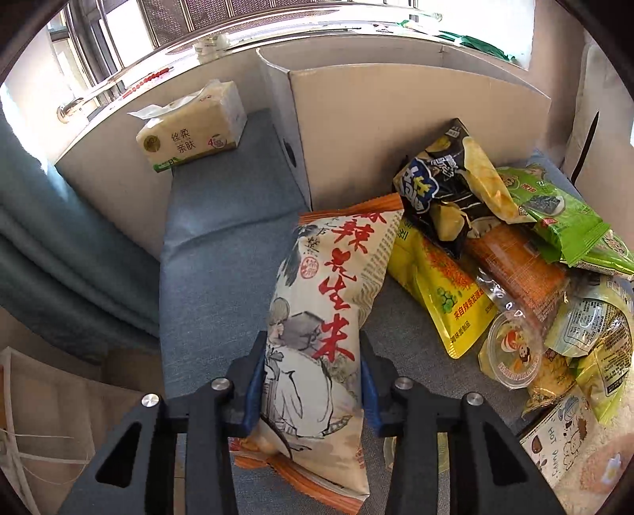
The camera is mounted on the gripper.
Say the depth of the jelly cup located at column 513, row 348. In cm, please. 9.9 cm
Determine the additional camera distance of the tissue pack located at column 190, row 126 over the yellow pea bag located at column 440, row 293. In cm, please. 10.9 cm
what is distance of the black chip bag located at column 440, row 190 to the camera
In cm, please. 11.6 cm
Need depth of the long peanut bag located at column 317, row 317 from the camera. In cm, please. 9.7 cm
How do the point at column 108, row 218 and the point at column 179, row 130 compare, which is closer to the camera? The point at column 179, row 130
